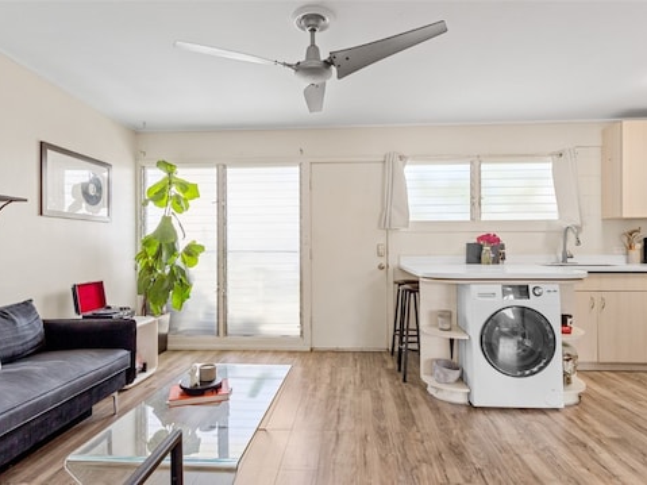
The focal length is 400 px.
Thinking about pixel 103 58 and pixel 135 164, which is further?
pixel 135 164

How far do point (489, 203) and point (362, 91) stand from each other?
1925 mm

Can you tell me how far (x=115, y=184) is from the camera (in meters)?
4.30

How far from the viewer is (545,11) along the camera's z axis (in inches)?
91.7

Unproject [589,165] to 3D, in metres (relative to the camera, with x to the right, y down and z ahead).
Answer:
(2.84, -0.82, 4.27)

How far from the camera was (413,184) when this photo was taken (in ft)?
14.7

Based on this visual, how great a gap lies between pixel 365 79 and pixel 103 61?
1.97 meters

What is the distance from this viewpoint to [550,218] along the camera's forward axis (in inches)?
169

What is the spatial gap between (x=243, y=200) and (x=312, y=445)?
293cm

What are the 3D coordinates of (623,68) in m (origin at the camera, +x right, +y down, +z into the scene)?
(2.30, -1.34, 3.06)

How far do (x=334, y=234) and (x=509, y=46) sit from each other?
2.47 metres

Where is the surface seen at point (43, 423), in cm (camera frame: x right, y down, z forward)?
(-148, 96, 215)

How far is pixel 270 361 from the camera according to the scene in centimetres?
412

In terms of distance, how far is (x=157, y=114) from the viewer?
4136 mm

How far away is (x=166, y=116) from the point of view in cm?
422

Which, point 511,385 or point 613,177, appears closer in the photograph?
point 511,385

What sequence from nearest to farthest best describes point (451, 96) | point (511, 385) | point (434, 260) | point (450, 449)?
point (450, 449)
point (511, 385)
point (451, 96)
point (434, 260)

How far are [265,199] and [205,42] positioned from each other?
6.81 ft

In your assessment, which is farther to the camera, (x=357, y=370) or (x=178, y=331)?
(x=178, y=331)

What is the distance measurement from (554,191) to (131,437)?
4.38m

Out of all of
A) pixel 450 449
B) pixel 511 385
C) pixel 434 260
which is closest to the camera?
pixel 450 449

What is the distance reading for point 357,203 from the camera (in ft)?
14.8

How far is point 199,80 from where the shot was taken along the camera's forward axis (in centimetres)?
330
